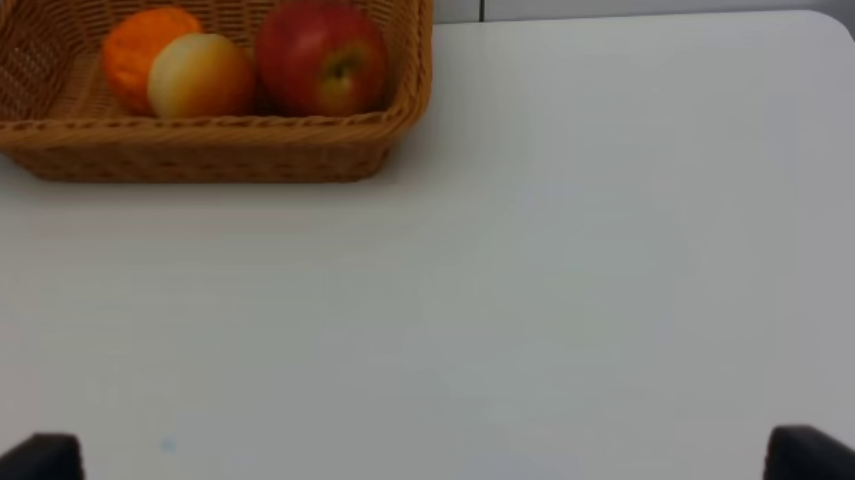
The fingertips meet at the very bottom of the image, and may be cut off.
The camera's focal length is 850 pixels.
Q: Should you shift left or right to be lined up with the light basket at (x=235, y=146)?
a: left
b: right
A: a
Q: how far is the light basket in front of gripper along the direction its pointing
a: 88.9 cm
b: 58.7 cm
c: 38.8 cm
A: c
